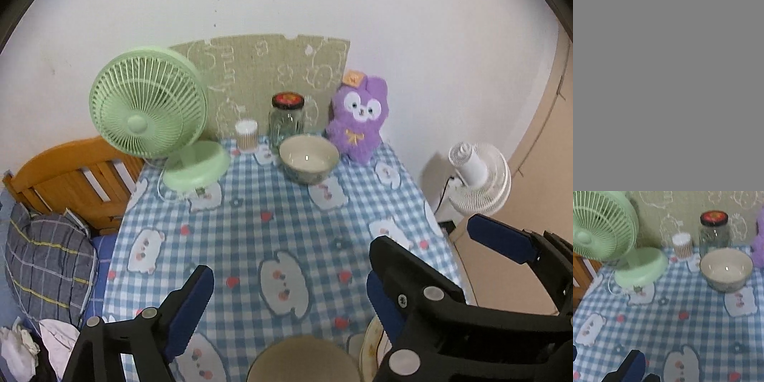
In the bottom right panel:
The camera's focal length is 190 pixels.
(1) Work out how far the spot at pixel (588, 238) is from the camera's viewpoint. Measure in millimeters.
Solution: 378 mm
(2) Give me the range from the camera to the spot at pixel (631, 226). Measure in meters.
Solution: 0.380 m
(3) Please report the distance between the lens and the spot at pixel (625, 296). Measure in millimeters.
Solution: 530 mm
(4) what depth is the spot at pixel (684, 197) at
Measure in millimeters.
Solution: 504 mm
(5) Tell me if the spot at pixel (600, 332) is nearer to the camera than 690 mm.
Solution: yes
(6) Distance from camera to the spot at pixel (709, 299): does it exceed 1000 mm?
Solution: no
